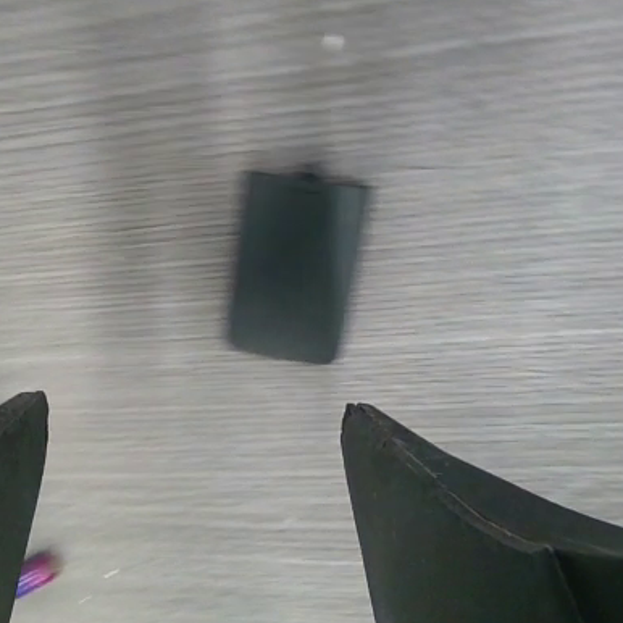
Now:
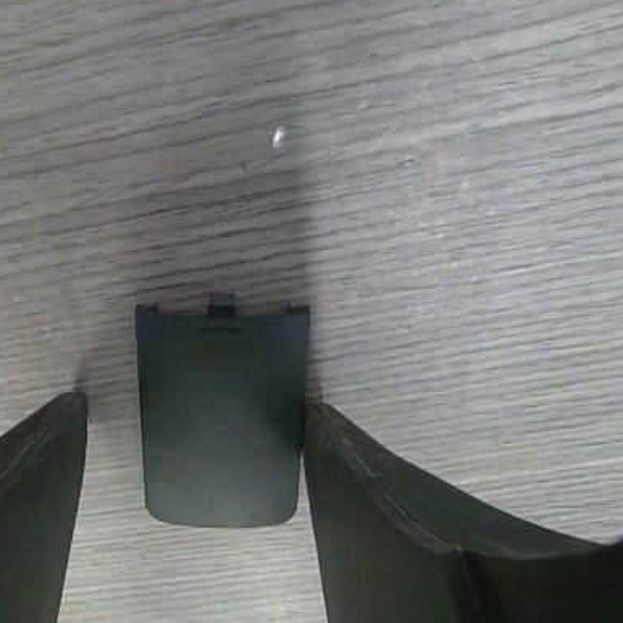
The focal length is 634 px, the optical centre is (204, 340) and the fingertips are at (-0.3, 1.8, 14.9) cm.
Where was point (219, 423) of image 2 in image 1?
[294, 270]
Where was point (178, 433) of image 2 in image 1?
[261, 277]
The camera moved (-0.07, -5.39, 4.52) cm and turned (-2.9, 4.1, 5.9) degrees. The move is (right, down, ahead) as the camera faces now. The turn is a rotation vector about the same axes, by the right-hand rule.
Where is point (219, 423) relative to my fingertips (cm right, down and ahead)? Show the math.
Same point in image 1: (294, 270)
Lens distortion: small
Without the rotation = (294, 270) rotated by (2.9, -4.1, -5.9) degrees = (239, 231)
Shift in y = 231 − 423 = -192 px
Pixels from centre = 231 − 340 = -109 px
Depth = (focal length × move down − pixels from centre × move ahead) ÷ shift = (634 × (-5.39) − (-109) × 4.52) ÷ (-192) = (-3417.26 − (-492.68)) ÷ (-192) = -2924.58 ÷ (-192) = 15.2 cm
Right of the camera = (x − centre x) × depth ÷ focal length = (219 − 204) × 15.2 ÷ 634 = 0.4 cm
Down from the camera = (y − centre y) × depth ÷ focal length = (423 − 340) × 15.2 ÷ 634 = 2.0 cm
From the fingertips = (right, down, depth) − fingertips = (0.4, 2.0, 15.2) − (-0.3, 1.8, 14.9) = (0.7, 0.2, 0.3) cm
If I closed now, would that point be between the fingertips? yes
